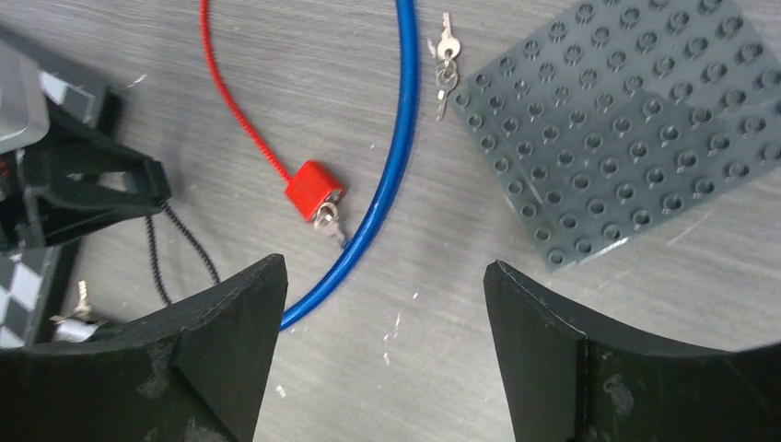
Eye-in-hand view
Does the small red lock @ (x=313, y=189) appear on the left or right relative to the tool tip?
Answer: left
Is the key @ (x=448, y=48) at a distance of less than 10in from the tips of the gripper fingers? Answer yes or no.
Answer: yes
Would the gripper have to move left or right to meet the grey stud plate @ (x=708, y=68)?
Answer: right
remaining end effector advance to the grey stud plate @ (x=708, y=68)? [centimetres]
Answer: around 10.3cm
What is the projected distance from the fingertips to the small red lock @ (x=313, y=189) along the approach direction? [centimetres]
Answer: around 11.0cm
